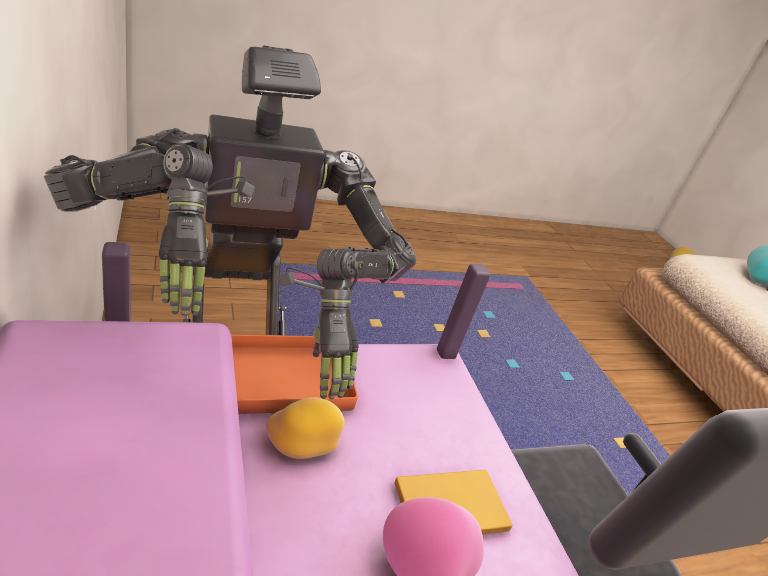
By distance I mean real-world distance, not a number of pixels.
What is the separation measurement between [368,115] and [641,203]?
2637 millimetres

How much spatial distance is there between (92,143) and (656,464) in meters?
2.142

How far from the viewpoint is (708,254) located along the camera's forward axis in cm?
459.8

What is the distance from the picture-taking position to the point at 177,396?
93.5 cm

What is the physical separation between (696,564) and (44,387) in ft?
7.822

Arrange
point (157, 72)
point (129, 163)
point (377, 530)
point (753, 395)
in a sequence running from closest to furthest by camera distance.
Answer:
point (129, 163) < point (377, 530) < point (753, 395) < point (157, 72)

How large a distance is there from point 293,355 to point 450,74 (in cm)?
285.0

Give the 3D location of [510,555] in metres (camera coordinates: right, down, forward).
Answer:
(0.253, 0.534, 1.118)

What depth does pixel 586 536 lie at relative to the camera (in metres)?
1.513

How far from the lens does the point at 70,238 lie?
1.653 metres

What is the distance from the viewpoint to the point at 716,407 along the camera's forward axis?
3.092 meters

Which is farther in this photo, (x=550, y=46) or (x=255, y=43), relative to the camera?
(x=550, y=46)

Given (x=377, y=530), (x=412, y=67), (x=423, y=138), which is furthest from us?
(x=423, y=138)

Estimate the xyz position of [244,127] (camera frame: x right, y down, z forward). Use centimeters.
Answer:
(-35.7, -41.1, 143.1)

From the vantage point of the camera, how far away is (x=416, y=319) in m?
3.050

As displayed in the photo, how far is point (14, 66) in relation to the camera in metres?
1.023

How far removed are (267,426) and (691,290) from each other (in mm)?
2696

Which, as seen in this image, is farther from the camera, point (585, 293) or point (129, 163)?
point (585, 293)

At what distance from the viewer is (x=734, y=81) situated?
4.351 m

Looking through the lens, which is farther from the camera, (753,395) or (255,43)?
(255,43)

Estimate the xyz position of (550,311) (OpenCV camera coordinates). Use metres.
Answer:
(1.032, 0.146, 3.466)

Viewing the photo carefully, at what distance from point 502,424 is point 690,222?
10.704ft

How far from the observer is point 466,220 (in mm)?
4309
